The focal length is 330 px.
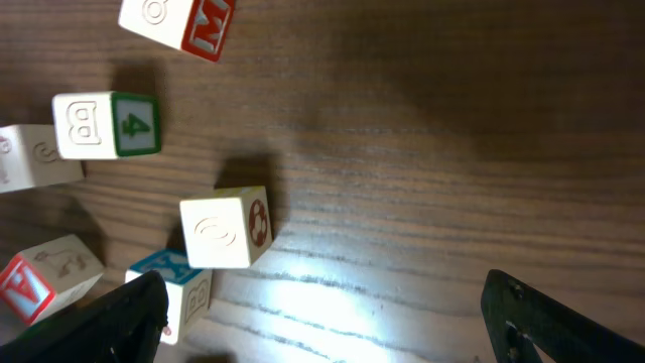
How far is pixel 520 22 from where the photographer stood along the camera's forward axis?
13.0cm

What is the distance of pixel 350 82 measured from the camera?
0.484ft

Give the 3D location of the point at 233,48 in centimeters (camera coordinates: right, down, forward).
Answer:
(-4.1, -6.3, 15.6)

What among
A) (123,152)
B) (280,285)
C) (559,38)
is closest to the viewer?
(559,38)

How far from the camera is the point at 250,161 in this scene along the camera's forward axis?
16.3 centimetres

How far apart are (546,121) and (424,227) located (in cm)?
6.7

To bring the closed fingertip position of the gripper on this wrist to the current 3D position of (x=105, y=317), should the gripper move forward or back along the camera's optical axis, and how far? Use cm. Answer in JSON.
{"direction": "back", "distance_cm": 2.6}

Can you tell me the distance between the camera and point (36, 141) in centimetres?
16.2

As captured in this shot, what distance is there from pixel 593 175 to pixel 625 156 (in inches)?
0.51

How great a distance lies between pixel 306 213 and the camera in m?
0.161

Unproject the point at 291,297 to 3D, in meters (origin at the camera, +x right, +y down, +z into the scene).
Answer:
(-0.014, 0.061, 0.170)

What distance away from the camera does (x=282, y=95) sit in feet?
0.508

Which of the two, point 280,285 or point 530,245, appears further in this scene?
point 280,285

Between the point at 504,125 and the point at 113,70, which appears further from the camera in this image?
the point at 113,70

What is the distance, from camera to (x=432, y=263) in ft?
0.498

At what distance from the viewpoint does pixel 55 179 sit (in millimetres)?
170

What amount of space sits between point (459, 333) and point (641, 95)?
124mm

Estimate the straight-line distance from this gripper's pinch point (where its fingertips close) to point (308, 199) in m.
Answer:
0.070

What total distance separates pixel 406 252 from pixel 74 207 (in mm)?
190

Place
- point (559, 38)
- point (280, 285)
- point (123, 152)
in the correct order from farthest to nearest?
point (280, 285) → point (123, 152) → point (559, 38)

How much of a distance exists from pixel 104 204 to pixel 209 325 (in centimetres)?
9.1

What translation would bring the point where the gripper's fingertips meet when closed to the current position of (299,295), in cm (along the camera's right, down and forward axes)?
(-1.0, 2.5, 7.4)

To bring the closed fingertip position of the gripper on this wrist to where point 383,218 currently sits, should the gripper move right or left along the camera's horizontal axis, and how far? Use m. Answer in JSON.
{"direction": "right", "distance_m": 0.030}

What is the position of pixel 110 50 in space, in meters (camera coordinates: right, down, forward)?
(-0.110, -0.068, 0.170)

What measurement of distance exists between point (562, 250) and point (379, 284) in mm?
81

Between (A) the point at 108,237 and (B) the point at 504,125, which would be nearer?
(B) the point at 504,125

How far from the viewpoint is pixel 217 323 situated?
0.182 m
